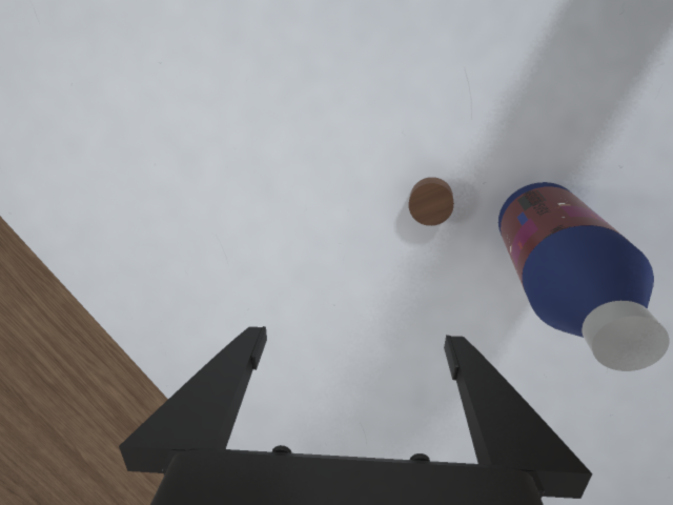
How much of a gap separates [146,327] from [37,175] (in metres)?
0.204

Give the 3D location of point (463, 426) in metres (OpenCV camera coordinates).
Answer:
(0.142, 0.195, 0.430)

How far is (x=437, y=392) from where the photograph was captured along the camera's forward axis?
41.9 centimetres

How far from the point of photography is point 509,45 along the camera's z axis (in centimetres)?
27.9

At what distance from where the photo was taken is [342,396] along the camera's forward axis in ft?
1.485

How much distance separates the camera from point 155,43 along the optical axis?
0.337 metres

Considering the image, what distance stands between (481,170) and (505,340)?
0.556ft

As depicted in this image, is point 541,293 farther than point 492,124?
No

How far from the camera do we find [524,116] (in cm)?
29.4

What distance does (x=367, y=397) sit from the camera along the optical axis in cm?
44.5

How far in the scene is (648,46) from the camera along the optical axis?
26.1 cm

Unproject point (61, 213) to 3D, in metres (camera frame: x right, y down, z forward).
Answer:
(-0.303, -0.043, 0.436)

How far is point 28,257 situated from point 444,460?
1.514m

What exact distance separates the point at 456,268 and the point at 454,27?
19.6 centimetres

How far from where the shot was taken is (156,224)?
414 mm

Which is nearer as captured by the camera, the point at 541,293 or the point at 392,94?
the point at 541,293
